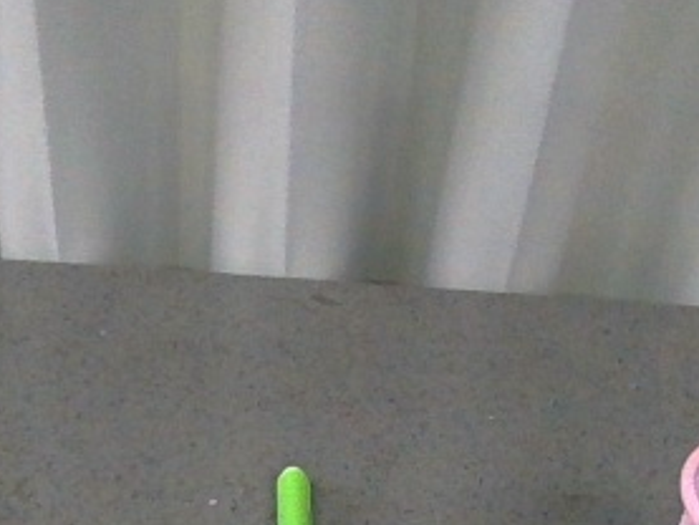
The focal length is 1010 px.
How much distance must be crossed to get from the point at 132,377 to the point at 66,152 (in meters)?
0.156

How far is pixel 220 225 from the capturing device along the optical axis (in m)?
0.665

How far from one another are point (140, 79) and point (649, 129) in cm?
32.7

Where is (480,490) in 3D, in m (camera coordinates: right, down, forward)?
(0.064, 0.113, 0.501)

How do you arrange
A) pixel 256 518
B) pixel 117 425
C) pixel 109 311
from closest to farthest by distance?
pixel 256 518, pixel 117 425, pixel 109 311

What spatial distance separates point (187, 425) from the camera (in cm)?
51.7

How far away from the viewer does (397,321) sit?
0.637 meters

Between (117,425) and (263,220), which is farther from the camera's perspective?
(263,220)

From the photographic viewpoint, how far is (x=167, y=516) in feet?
1.498

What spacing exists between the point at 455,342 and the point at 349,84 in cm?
16.8

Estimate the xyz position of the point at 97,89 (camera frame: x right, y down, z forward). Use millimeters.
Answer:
(-155, -106, 612)

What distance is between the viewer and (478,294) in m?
0.681

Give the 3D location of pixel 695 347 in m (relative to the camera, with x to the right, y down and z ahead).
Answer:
(0.212, 0.053, 0.650)

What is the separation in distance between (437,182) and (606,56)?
126 millimetres

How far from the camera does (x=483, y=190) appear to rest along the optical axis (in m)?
0.650

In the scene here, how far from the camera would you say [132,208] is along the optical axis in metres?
0.673

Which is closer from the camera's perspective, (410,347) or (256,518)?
(256,518)

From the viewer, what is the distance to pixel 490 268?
67.8cm

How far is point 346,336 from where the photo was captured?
0.615m

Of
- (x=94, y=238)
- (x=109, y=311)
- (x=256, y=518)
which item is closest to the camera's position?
(x=256, y=518)

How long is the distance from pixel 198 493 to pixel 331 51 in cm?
27.0

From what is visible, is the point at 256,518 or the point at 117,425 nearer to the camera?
the point at 256,518

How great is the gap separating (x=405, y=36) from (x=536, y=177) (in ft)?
0.391
